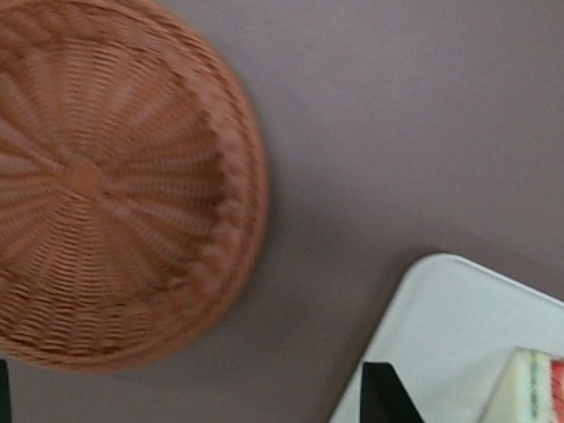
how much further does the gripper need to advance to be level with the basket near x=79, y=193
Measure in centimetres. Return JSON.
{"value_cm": 32.5}
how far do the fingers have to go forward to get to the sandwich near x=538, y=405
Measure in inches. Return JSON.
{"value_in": 10.6}
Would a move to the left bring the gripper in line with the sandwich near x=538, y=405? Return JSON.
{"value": false}
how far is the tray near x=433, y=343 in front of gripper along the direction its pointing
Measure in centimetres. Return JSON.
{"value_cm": 29.3}
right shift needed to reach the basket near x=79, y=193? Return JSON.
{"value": false}
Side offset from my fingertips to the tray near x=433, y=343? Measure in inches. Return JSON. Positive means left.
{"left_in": -6.8}
